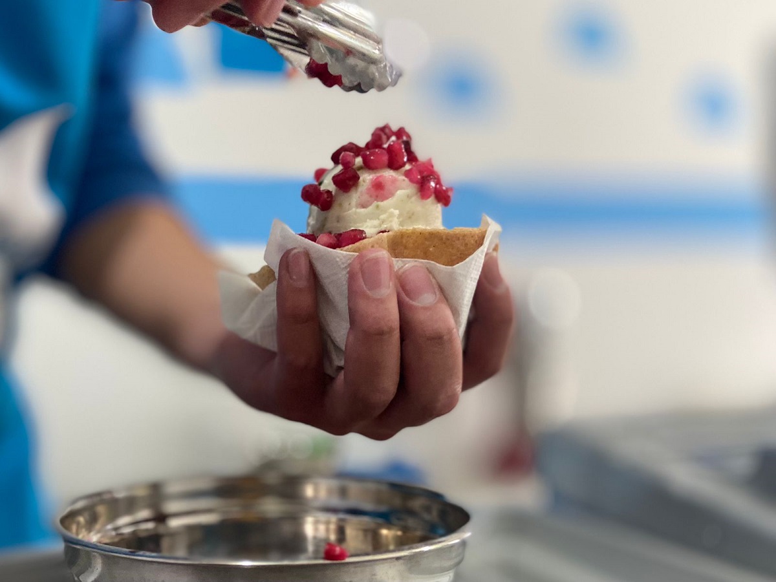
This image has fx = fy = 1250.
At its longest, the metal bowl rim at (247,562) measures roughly 13.8 cm.
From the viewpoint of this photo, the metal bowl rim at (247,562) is 40.3 cm away.
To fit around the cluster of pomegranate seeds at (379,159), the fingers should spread 4.9 cm.
